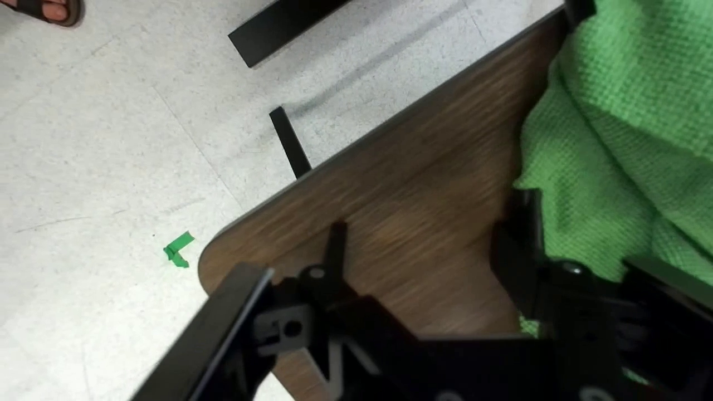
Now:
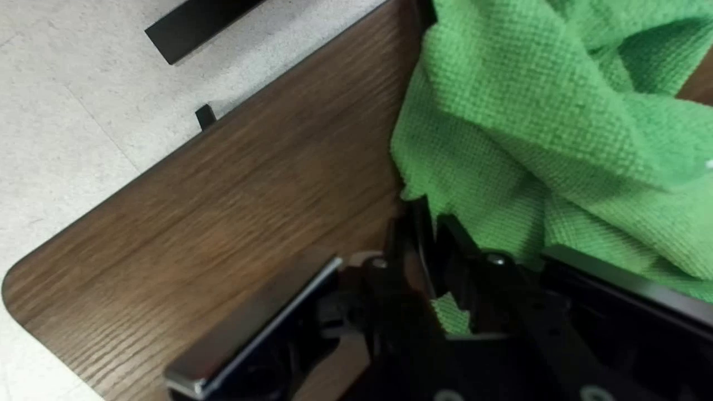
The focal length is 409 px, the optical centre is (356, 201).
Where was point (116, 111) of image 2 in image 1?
[196, 111]
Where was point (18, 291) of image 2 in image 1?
[215, 267]
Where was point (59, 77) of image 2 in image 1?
[148, 78]
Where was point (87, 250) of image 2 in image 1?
[275, 232]
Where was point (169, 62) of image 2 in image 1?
[248, 65]
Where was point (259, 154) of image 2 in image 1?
[441, 147]
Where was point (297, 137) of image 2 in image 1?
[479, 132]
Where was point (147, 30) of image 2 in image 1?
[230, 35]
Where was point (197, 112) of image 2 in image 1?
[271, 114]
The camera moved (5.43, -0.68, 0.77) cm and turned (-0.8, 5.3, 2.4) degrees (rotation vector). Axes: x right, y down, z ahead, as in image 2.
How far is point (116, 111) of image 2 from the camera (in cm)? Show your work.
Same point in image 1: (196, 111)
Lens distortion: small
Corrected for the turn = (196, 111) rotated by (0.8, -5.3, -2.4) degrees = (146, 109)
Parallax in x = 146 − 116 = 30 px
Pixels from centre = 146 − 356 = -210 px
Depth = (focal length × move right − pixels from centre × move ahead) ÷ parallax = (409 × 5.43 − (-210) × 0.77) ÷ 30 = (2220.87 − (-161.7)) ÷ 30 = 2382.57 ÷ 30 = 79.4 cm
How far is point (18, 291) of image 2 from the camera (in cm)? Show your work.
Same point in image 1: (215, 267)
Lens distortion: small
Corrected for the turn = (215, 267) rotated by (0.8, -5.3, -2.4) degrees = (174, 270)
Parallax in x = 174 − 18 = 156 px
Pixels from centre = 174 − 356 = -182 px
Depth = (focal length × move right − pixels from centre × move ahead) ÷ parallax = (409 × 5.43 − (-182) × 0.77) ÷ 156 = (2220.87 − (-140.14)) ÷ 156 = 2361.01 ÷ 156 = 15.1 cm
